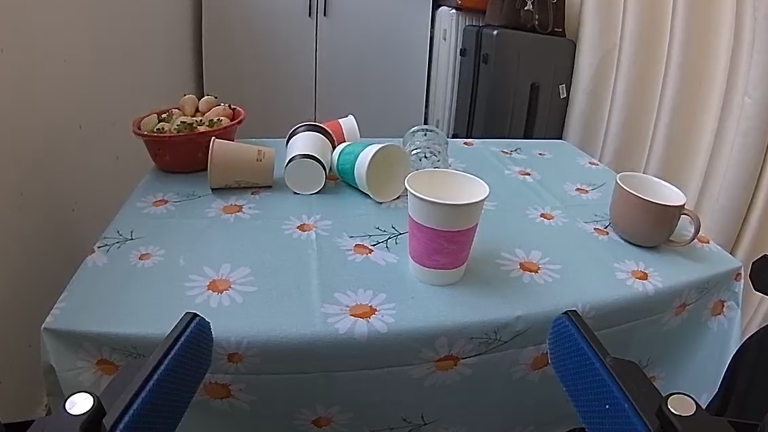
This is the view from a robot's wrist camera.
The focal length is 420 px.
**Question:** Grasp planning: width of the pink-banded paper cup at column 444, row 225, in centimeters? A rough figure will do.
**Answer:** I'd put it at 6 centimeters.

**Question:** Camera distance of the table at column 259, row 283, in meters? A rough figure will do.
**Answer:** Close to 0.37 meters.

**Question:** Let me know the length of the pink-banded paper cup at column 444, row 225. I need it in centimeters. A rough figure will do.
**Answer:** About 11 centimeters, I think.

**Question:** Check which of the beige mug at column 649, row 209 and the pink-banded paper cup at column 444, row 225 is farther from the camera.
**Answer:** The beige mug sits farther back.

